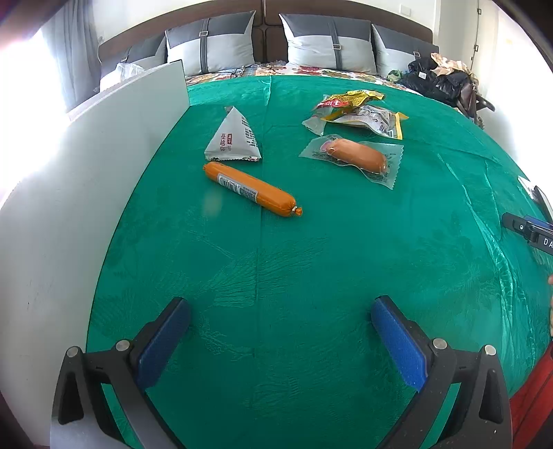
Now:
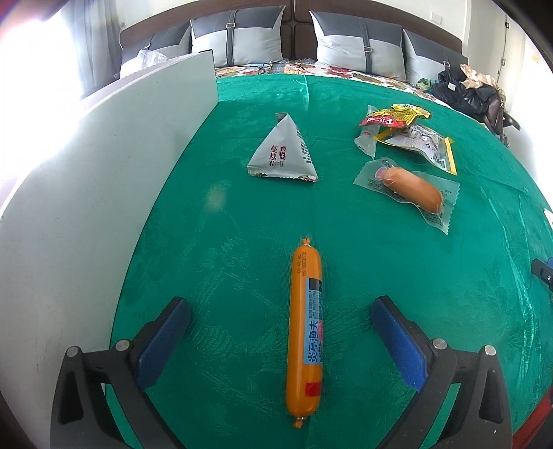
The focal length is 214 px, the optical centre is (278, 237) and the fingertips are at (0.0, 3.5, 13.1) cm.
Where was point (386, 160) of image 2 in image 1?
[332, 136]
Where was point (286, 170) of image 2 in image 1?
[234, 153]
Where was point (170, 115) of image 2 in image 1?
[144, 120]
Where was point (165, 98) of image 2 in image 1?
[139, 106]
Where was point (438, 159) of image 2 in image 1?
[386, 130]
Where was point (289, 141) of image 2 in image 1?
[234, 129]
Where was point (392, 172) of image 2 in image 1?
[334, 143]
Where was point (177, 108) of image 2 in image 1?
[150, 113]
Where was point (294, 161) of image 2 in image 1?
[239, 145]
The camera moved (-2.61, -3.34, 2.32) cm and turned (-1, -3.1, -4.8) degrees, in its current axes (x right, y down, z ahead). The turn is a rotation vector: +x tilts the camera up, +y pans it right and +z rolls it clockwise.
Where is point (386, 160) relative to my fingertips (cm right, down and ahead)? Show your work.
In image 1: (332, 136)
Lens distortion: too large to triangulate
Depth by eye ≈ 17.9 cm
Right of the camera ≈ 10.5 cm
Down from the camera ≈ -7.5 cm
From the fingertips = (right, down, depth) - fingertips = (10.5, -7.5, 17.9) - (0.0, 3.5, 13.1) = (10.5, -11.0, 4.8) cm
Between the fingers? no
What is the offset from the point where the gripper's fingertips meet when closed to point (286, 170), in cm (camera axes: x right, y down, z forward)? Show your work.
In image 1: (234, 153)
Lens distortion: too large to triangulate
Depth by eye ≈ 16.5 cm
Right of the camera ≈ 0.6 cm
Down from the camera ≈ -5.4 cm
From the fingertips = (right, down, depth) - fingertips = (0.6, -5.4, 16.5) - (0.0, 3.5, 13.1) = (0.6, -8.9, 3.4) cm
Between the fingers? no
